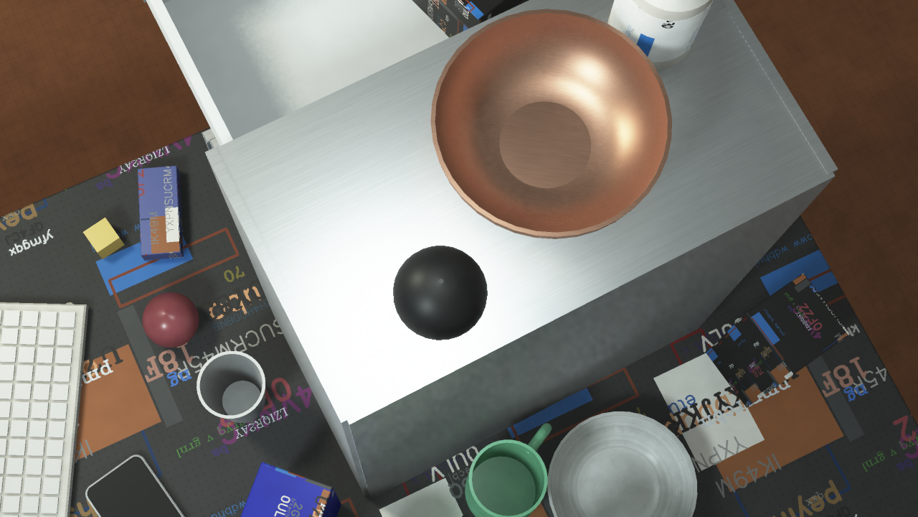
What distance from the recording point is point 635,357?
57.55 inches

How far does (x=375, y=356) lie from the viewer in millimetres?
967

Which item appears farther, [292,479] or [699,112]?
[292,479]

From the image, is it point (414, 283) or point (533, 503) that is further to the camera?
point (533, 503)

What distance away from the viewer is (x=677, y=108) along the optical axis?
1.022 meters

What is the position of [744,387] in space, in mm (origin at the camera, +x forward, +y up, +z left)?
(1450, -132, -292)

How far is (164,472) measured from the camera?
1447 millimetres

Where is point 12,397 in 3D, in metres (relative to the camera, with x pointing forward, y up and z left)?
(1.448, -0.142, 0.456)

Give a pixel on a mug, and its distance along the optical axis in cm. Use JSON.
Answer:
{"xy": [508, 478], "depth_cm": 145.2}

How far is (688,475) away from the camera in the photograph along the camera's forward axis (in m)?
1.434

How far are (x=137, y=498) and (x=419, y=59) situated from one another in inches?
24.94

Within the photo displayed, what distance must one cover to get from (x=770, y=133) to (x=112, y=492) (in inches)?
30.66

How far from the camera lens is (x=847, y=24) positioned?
2.373 m

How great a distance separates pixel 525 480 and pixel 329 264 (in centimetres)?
54.2

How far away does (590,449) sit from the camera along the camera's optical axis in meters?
1.458

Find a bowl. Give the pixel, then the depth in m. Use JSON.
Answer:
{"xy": [551, 123], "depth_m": 1.011}

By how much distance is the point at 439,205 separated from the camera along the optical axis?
0.997 m

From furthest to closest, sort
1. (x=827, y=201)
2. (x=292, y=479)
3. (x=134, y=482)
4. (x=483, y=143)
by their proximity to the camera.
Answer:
(x=827, y=201)
(x=134, y=482)
(x=292, y=479)
(x=483, y=143)

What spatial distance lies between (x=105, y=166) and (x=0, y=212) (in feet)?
0.584
